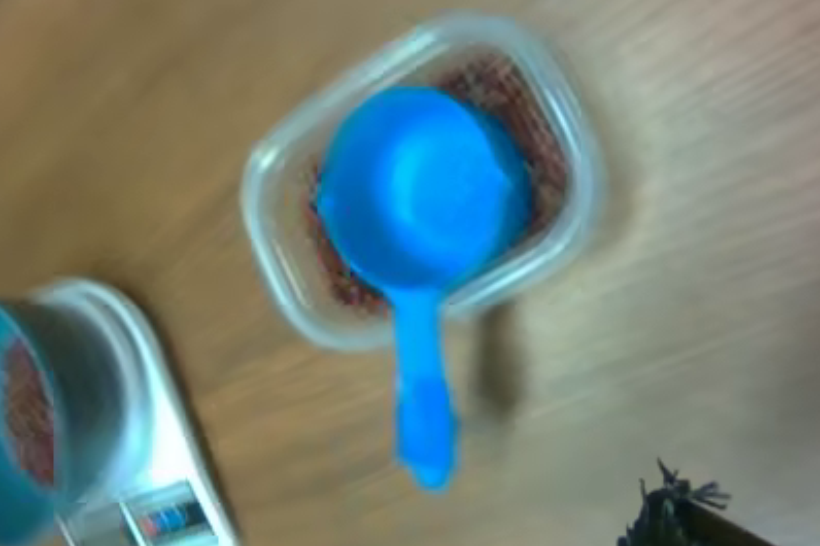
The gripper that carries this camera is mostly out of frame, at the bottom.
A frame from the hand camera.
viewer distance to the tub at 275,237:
34 cm
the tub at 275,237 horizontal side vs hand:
left
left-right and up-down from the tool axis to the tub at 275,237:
left: 2 cm; down: 5 cm
